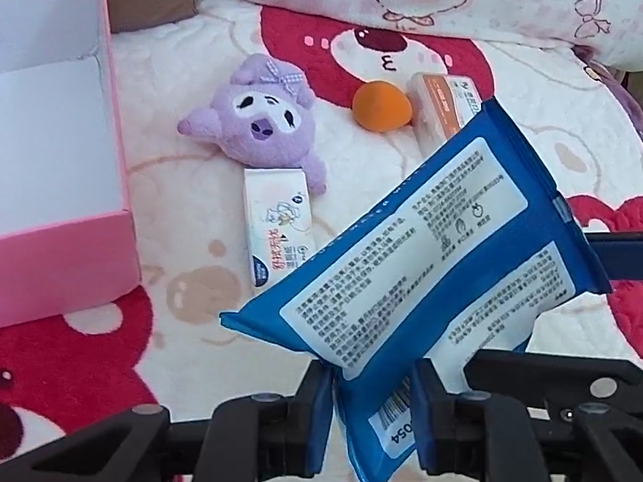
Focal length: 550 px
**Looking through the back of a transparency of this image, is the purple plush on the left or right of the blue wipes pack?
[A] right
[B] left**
A

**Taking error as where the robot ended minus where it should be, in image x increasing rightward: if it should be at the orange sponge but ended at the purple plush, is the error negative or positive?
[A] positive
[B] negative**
B

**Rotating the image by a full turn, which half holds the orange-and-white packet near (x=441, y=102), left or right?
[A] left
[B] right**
B

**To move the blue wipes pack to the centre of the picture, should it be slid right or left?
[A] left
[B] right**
A

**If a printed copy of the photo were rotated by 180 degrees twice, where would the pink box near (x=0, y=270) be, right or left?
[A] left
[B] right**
A

